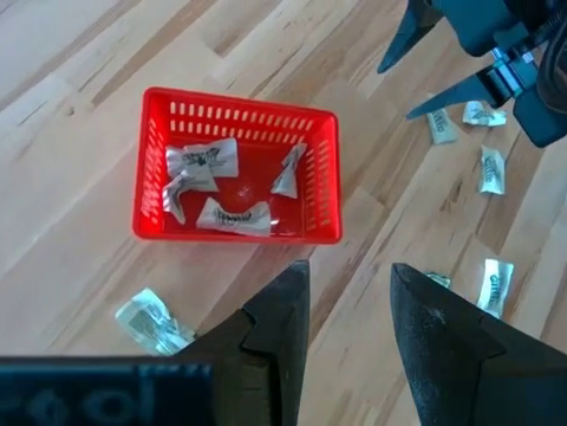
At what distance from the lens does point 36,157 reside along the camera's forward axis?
31.3cm

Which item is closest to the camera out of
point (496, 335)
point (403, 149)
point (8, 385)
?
point (8, 385)

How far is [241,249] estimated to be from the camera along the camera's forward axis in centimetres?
33.5

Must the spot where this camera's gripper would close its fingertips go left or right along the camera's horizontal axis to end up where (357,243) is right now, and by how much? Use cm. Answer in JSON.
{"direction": "right", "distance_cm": 5.1}

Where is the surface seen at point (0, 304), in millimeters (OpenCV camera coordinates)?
(-198, 64, 286)

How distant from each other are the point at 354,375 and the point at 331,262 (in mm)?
103

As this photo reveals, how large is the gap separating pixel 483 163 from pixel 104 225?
39.5 centimetres

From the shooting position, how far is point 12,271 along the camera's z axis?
0.958ft

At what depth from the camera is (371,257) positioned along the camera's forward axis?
365 millimetres

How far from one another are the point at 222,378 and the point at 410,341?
0.211ft

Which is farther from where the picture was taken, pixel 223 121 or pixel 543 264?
pixel 543 264

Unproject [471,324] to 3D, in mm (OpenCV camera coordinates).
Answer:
(35, 21, 67)

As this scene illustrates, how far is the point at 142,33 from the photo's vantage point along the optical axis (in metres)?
0.36

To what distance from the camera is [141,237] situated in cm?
26.5

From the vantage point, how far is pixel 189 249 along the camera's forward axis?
325mm

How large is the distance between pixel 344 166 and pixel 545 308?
283mm

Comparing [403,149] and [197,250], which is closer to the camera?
[197,250]

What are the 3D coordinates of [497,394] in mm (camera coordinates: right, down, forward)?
(32, 27, 54)

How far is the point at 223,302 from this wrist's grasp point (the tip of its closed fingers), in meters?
0.23

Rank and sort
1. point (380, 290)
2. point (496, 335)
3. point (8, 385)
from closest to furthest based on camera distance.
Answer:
point (8, 385)
point (496, 335)
point (380, 290)

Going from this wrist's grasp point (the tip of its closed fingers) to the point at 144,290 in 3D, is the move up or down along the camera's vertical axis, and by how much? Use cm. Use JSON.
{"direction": "down", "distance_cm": 4.0}

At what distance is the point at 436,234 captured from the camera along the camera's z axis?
389mm

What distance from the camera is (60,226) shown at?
1.005ft

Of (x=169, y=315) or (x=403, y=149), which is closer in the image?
(x=169, y=315)

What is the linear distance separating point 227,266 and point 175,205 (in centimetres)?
6.6

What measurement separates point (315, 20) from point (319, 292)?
0.946ft

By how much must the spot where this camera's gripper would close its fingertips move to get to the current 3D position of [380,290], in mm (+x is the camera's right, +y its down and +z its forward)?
(73, 54, 252)
